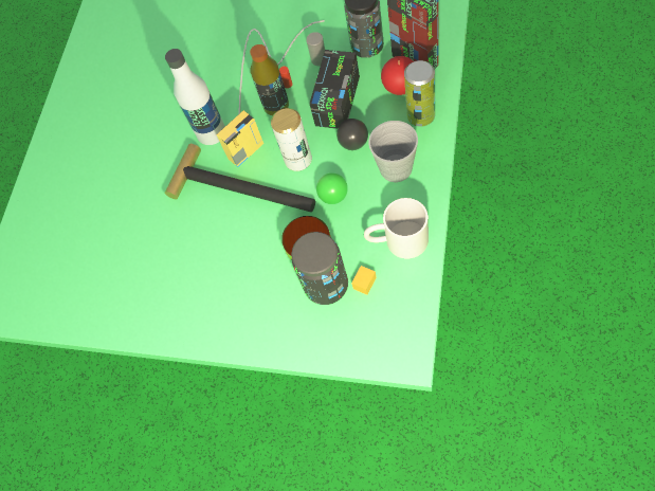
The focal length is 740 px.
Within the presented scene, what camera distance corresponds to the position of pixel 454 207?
2.096 m

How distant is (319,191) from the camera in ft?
4.342

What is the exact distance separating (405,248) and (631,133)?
117.7 centimetres

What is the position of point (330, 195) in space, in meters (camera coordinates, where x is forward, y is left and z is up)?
(1.314, -0.006, 0.089)

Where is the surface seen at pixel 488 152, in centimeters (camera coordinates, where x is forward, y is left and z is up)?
(215.7, -46.5, 26.8)

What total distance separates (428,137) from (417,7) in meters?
0.233

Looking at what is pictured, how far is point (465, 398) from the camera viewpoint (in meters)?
1.866

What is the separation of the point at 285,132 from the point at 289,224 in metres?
0.161

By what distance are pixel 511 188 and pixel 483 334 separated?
44.0 cm

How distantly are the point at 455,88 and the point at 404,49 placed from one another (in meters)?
0.123

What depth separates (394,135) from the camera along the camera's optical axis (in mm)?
1337

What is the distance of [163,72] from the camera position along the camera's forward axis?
1547mm

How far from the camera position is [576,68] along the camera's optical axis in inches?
88.17

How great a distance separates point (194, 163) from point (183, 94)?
0.153 meters

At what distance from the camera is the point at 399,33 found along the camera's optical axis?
1399 millimetres

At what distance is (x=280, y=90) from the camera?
1.407m

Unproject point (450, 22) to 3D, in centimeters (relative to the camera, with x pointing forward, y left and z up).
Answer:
(149.8, -24.6, 44.7)

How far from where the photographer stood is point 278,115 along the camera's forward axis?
1.294 metres
